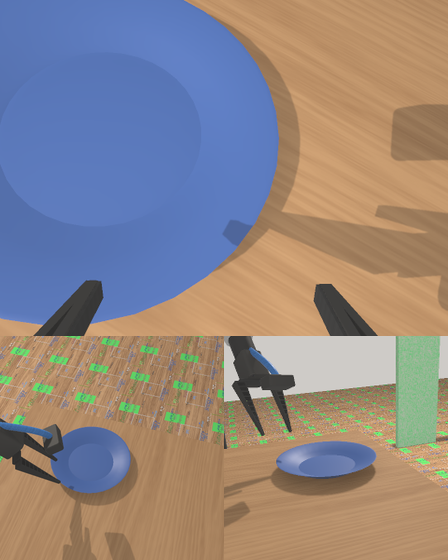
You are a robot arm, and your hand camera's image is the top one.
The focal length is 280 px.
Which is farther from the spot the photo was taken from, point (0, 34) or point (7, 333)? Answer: point (0, 34)
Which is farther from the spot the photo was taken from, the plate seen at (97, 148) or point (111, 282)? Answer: the plate seen at (97, 148)
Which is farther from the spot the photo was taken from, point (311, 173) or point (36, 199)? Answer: point (311, 173)
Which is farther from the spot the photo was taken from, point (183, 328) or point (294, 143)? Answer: point (294, 143)
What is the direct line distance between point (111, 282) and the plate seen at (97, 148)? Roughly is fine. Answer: 8 cm
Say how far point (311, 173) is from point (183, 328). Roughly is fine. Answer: 12 cm
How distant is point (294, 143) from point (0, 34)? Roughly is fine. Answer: 20 cm
